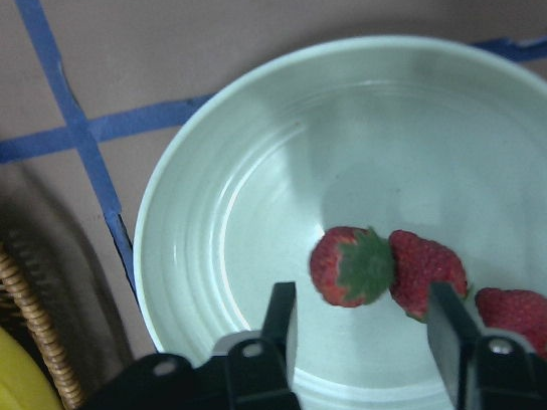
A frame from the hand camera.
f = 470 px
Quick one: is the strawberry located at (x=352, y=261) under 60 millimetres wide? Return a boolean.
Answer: true
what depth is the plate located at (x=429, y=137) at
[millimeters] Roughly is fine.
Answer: It's roughly 178 millimetres from the lens.
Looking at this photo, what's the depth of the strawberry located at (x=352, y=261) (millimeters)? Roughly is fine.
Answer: Its depth is about 178 millimetres.
